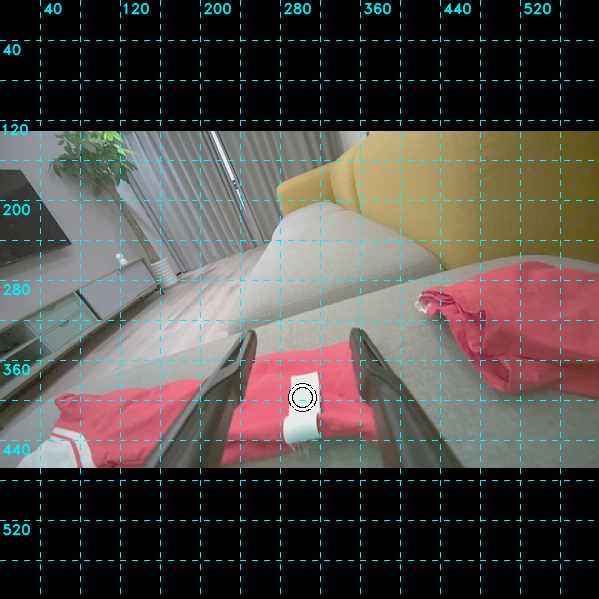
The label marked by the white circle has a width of 2.5cm.
